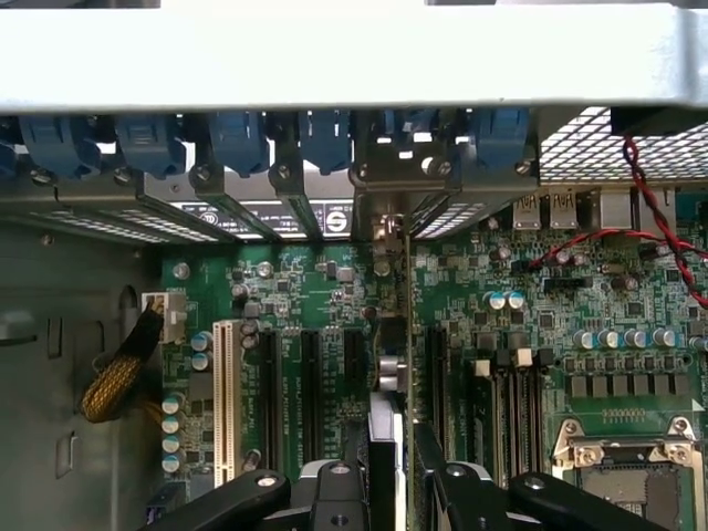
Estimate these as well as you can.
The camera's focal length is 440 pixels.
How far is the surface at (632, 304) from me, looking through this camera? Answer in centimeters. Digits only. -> 22.0
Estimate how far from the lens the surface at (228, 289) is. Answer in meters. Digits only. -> 0.218
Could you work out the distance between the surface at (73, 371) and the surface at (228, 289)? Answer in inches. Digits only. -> 3.0
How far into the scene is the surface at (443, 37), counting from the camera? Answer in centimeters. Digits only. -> 6.9
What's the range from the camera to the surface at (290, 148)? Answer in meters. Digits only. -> 0.110
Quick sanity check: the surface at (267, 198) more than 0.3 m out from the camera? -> no
